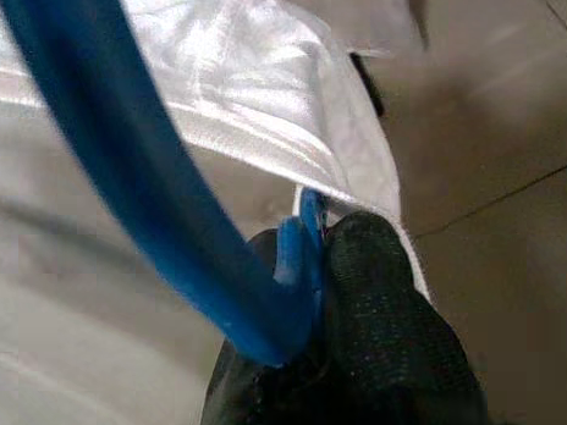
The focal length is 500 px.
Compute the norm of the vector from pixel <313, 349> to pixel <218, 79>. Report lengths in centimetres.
My estimate is 10.9 cm.
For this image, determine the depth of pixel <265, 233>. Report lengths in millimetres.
Pixel <265, 233> sits about 84 mm away.
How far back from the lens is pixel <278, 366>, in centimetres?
Estimated at 5.9 cm.
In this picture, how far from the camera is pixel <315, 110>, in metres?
Close to 0.144 m.
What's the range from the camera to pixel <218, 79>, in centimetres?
I'd estimate 15.1 cm.
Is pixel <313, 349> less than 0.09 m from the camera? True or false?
True.
